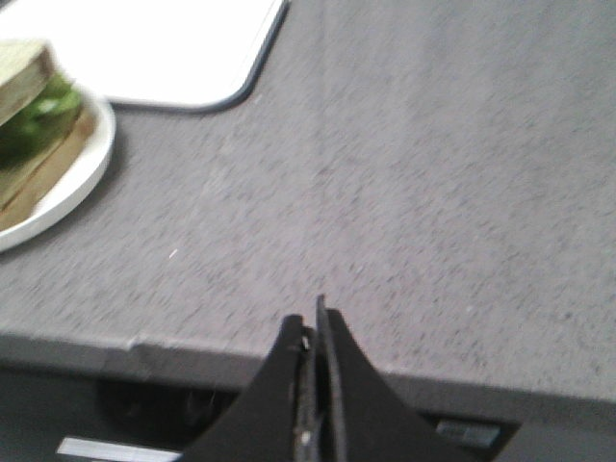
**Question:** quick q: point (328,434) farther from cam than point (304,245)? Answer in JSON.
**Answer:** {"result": false}

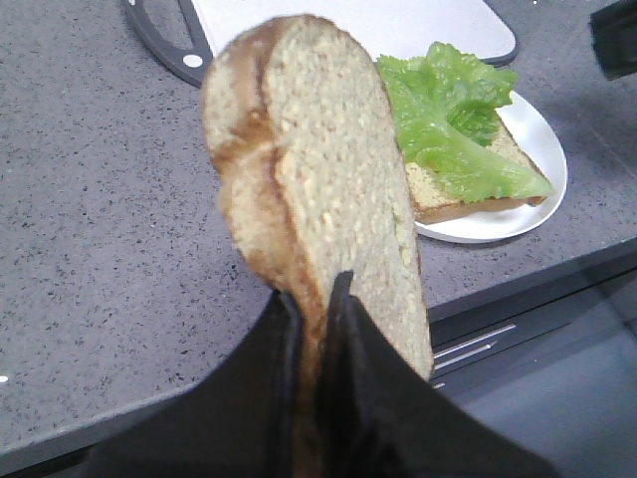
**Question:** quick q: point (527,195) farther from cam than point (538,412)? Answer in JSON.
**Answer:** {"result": false}

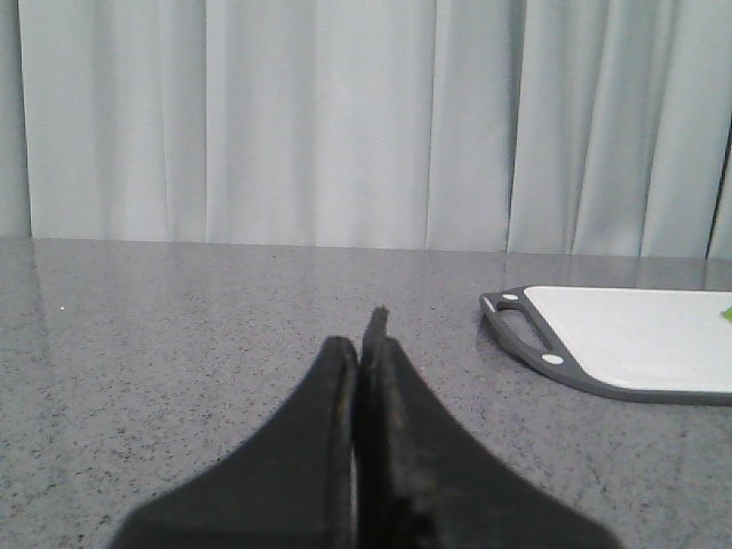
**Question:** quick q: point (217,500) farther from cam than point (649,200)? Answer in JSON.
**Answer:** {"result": false}

